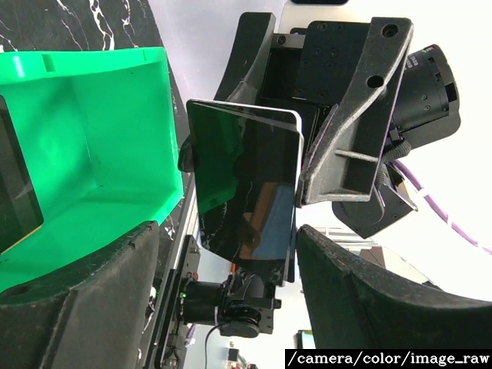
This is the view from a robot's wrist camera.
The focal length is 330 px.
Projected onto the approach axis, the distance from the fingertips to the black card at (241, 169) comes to 1.7cm.
